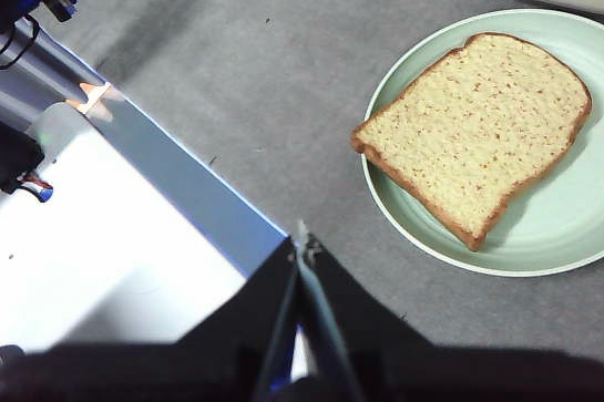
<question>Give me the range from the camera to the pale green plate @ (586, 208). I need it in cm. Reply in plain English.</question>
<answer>The camera is separated from the pale green plate @ (586, 208) by 31.8 cm.</answer>
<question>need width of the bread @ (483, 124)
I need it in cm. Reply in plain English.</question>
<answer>The real width of the bread @ (483, 124) is roughly 14.0 cm.</answer>
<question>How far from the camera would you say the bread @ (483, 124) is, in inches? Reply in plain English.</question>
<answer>The bread @ (483, 124) is at a depth of 13.4 in.</answer>
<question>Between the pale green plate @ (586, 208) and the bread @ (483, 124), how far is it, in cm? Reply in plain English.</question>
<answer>The segment joining the bread @ (483, 124) and the pale green plate @ (586, 208) has a length of 8.2 cm.</answer>
